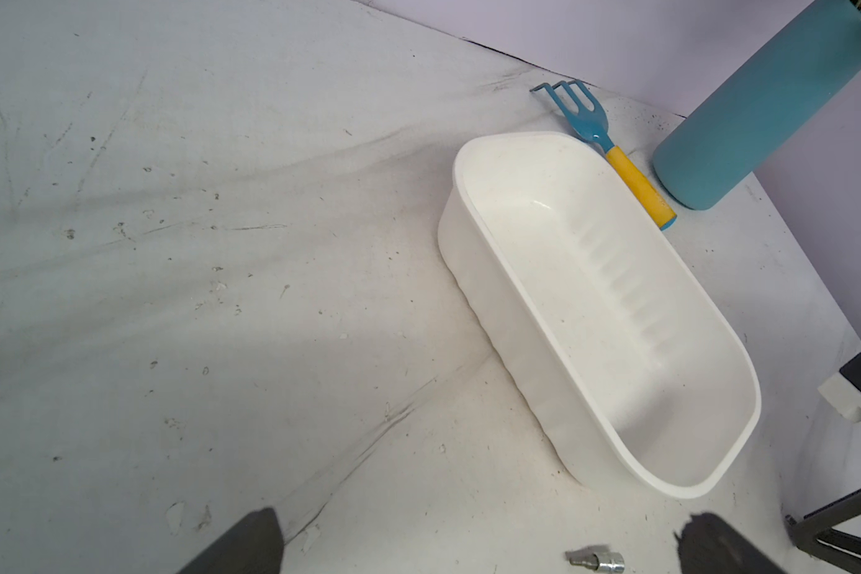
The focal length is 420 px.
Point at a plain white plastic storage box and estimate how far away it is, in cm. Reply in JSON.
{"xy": [614, 339], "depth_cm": 34.5}
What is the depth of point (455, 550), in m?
0.218
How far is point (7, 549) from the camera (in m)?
0.152
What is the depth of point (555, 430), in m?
0.257
